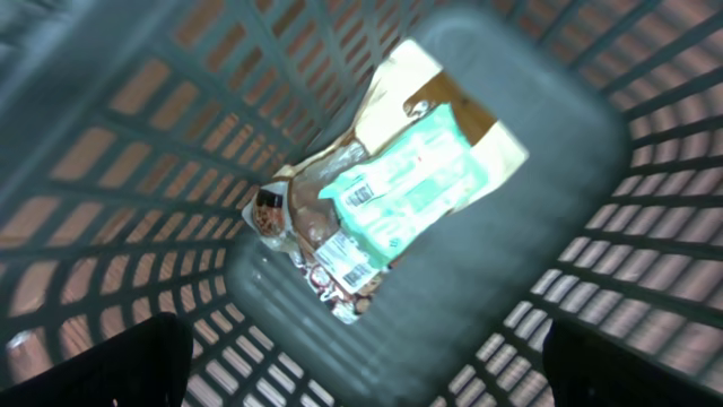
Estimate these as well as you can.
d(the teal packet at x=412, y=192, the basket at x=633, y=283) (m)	0.156
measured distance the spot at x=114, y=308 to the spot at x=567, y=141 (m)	0.376
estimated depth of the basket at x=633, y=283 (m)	0.229
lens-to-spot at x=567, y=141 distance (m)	0.335
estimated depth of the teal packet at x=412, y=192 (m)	0.290
